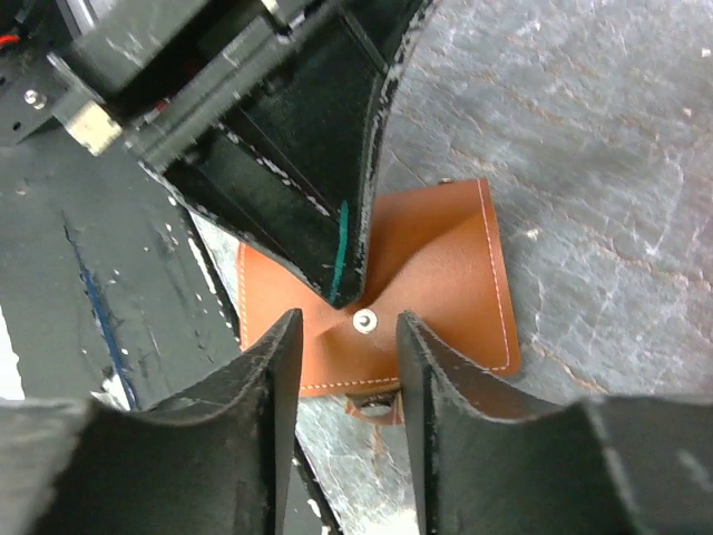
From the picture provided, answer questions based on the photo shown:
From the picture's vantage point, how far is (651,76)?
172mm

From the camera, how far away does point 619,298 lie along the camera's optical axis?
0.157 m

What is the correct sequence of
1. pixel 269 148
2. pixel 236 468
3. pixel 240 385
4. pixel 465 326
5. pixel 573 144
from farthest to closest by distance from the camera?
1. pixel 573 144
2. pixel 465 326
3. pixel 269 148
4. pixel 240 385
5. pixel 236 468

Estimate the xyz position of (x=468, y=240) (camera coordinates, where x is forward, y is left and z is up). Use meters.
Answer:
(0.160, -0.042, 0.011)

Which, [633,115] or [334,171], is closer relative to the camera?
[334,171]

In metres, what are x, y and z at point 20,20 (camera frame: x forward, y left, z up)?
(0.266, 0.205, 0.152)

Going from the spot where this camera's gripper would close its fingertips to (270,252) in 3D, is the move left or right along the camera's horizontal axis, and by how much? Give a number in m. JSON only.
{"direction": "left", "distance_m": 0.024}

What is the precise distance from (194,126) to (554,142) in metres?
0.142

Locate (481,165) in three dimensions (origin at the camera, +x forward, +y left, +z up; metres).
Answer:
(0.183, -0.053, 0.043)

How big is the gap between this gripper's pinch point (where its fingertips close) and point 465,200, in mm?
64

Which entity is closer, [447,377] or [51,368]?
[447,377]

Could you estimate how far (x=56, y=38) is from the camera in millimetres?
264

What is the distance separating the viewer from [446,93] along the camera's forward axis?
195 millimetres

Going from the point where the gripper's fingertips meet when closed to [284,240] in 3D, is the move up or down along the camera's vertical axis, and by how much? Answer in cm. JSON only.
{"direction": "up", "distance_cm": 2.7}

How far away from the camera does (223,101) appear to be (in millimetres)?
98

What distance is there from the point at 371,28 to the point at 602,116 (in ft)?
0.398

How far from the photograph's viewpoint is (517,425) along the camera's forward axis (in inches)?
1.65

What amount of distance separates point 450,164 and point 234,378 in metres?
0.135

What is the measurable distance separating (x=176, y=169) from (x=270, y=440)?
0.072m

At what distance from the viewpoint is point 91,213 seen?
23.3 cm

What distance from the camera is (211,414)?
0.068m

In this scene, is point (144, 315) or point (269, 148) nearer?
point (269, 148)

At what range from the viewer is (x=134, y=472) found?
41 millimetres

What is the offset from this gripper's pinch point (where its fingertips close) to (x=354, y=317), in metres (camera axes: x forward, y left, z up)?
(0.016, -0.002, -0.001)

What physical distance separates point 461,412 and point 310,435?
12.5cm

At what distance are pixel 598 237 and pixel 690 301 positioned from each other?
0.036m

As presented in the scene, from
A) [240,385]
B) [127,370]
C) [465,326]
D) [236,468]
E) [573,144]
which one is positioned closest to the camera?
[236,468]
